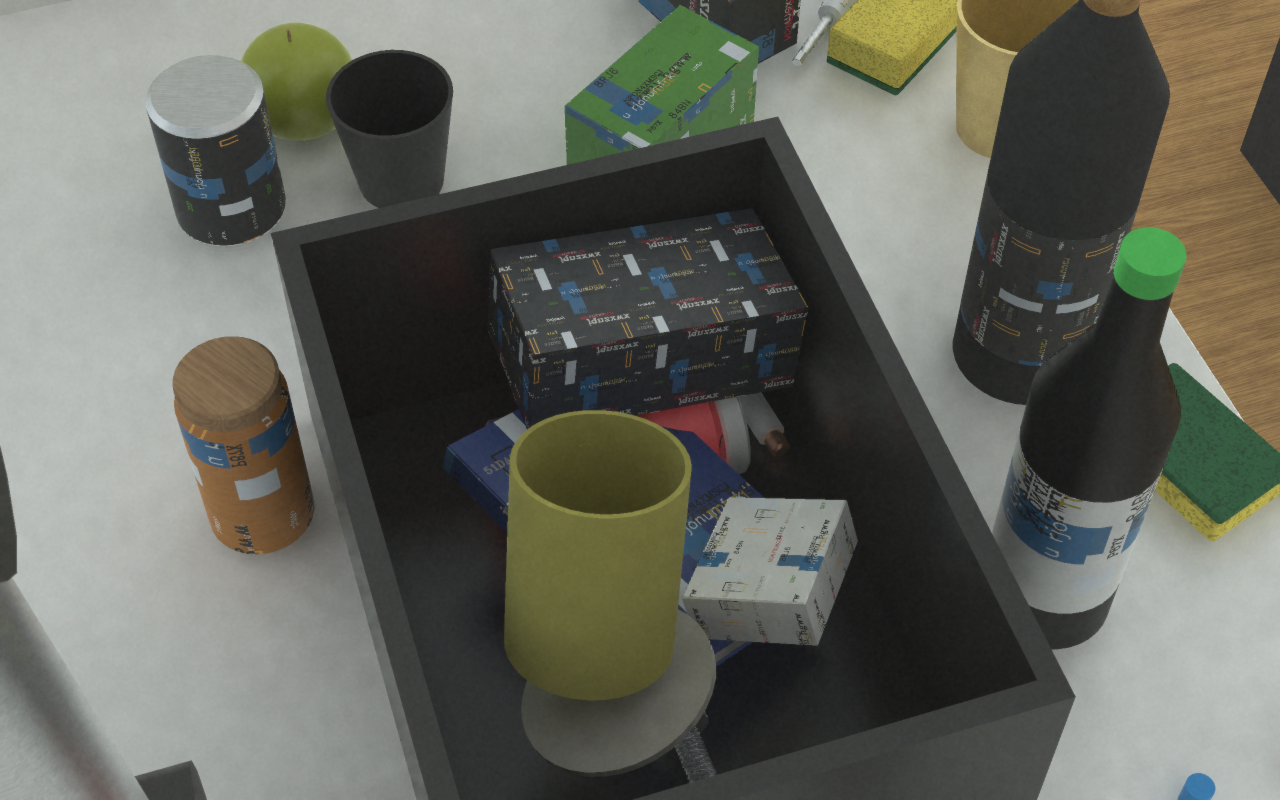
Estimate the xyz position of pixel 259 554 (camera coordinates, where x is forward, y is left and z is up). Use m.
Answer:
(1.158, 0.226, -0.092)

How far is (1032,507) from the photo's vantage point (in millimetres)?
1031

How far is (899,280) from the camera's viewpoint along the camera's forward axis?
1.29m

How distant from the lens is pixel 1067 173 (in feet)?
3.48

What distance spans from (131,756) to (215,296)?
1.088 ft

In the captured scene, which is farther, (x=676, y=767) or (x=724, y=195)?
(x=724, y=195)

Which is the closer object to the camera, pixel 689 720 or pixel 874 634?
pixel 689 720

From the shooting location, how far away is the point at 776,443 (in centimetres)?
118.6

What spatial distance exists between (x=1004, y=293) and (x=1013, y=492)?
15.9 cm

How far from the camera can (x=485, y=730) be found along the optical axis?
1.08 m

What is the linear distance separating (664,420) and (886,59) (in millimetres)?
383

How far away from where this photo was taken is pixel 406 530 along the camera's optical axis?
116.5cm

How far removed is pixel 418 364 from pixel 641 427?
10.78 inches

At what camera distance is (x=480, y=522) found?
1169mm

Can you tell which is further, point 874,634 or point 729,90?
point 729,90

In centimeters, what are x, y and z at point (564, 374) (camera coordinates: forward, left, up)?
(107.5, 4.2, 1.4)

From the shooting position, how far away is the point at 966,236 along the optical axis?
4.304 feet
